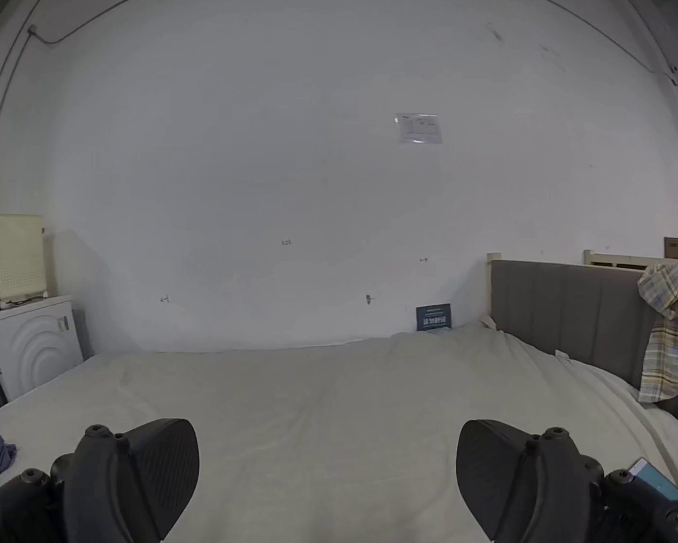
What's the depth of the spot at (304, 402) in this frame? approximately 26.2 inches
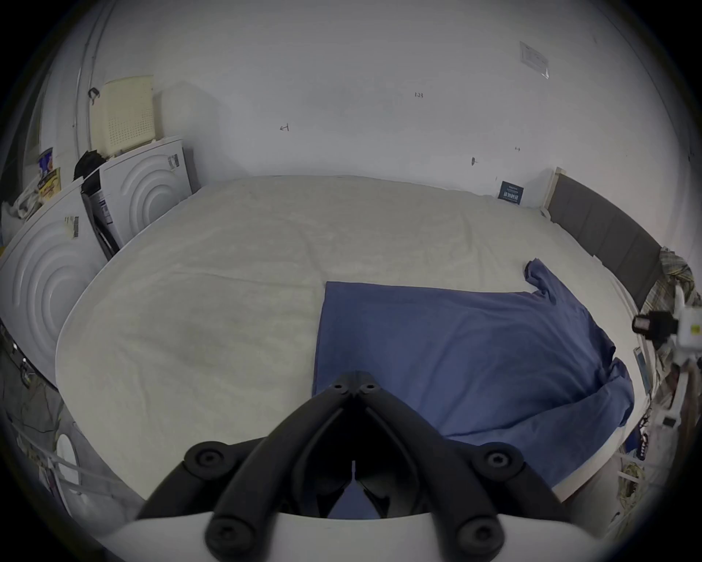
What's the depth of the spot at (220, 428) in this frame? approximately 6.4 inches
